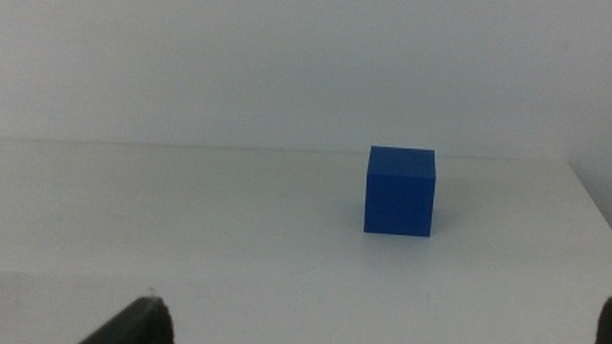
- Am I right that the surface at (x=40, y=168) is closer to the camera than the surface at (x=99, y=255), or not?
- Nope
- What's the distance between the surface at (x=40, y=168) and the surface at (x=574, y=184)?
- 18.6 in or so.
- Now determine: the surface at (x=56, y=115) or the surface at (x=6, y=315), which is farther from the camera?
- The surface at (x=56, y=115) is the more distant one.
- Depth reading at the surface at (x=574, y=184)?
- Maybe 23.8 in.
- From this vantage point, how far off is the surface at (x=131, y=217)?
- Maybe 21.2 in.
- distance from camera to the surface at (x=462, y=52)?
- Close to 23.9 in.
